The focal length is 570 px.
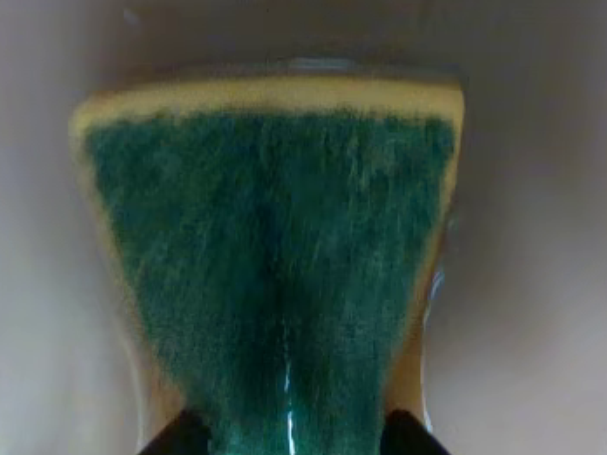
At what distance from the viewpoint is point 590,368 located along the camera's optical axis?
0.354 ft

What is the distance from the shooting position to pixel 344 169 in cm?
7.7

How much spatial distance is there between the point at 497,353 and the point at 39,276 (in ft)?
0.278

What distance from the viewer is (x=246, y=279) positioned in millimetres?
80

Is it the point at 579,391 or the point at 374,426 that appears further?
the point at 579,391

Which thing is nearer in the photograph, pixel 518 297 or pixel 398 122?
pixel 398 122

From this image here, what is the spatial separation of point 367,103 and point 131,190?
0.034 m

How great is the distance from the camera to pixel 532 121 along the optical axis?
9.4 cm

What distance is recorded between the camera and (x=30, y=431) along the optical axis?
4.26 inches

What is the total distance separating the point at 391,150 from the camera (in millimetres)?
77

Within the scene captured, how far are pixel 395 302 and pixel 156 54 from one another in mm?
53

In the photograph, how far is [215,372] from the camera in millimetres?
83

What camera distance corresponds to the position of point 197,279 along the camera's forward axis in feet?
0.264

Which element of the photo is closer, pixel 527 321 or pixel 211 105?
pixel 211 105

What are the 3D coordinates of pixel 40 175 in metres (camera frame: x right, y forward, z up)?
(-0.044, 0.094, 0.009)

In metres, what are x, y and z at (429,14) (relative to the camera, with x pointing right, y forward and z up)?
(0.020, 0.089, 0.033)

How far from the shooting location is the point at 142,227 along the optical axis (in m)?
0.079

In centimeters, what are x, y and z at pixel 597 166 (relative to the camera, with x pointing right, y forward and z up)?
(5.0, 9.6, 1.0)

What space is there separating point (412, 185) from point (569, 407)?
64mm

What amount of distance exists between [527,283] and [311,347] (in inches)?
1.76
